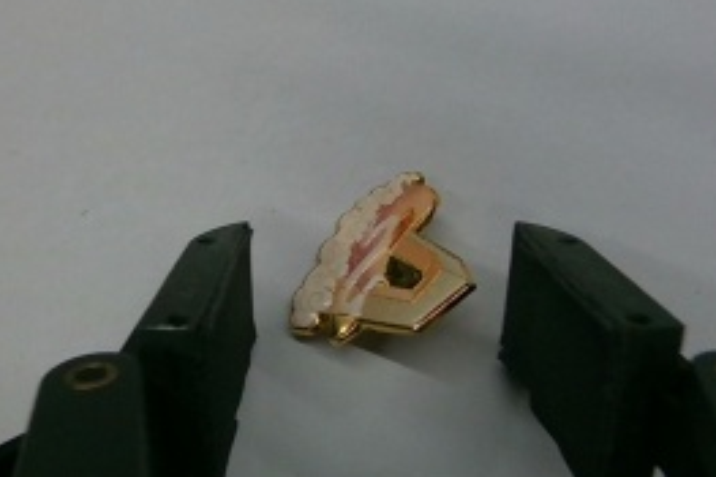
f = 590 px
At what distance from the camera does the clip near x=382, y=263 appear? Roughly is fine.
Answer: 4 inches
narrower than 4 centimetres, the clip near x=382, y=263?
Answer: yes
